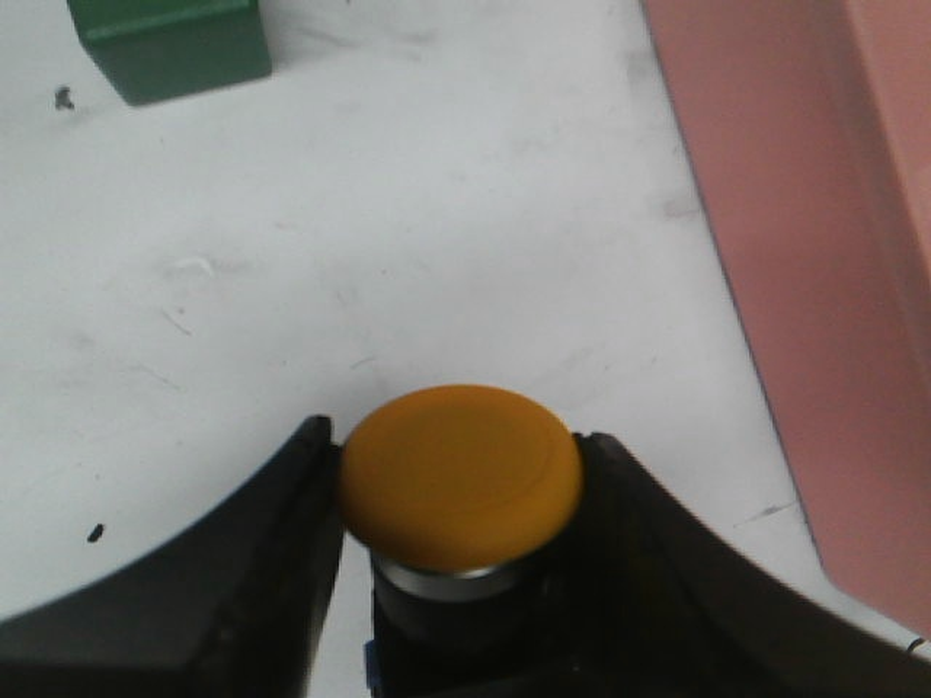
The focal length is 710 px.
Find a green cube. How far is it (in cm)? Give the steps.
Position in the image: (160, 50)
Opposite edges: (89, 52), (268, 52)
Apparent span = 268 − 89 = 179 px
True span ≈ 5.2 cm
Depth = focal length × true span / apparent span = 710 × 5.2 / 179 = 20.6 cm
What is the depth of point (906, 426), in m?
0.197
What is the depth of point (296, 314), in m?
0.241
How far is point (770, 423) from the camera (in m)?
0.263
